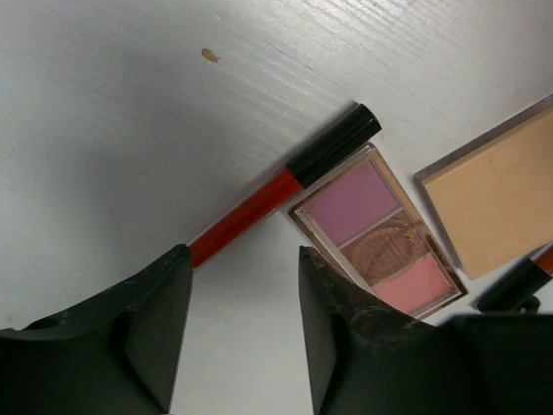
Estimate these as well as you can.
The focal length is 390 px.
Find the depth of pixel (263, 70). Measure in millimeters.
146

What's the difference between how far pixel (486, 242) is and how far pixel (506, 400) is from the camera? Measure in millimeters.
158

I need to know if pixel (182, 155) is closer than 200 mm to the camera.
yep

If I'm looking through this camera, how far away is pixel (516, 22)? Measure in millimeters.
149

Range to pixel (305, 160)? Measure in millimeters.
158

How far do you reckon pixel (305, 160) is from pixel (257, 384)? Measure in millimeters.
152

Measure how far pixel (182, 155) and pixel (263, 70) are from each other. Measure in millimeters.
47

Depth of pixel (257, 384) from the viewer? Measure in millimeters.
237

